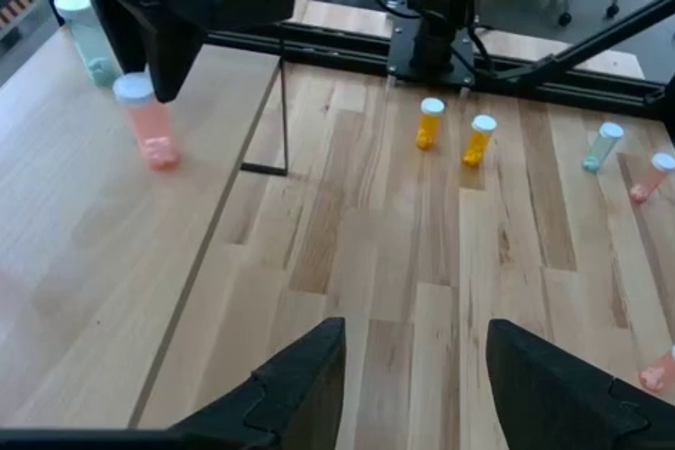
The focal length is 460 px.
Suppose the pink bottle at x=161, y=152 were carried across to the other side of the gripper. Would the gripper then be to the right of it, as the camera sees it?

no

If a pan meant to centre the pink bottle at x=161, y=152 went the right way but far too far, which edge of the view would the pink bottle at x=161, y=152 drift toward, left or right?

right

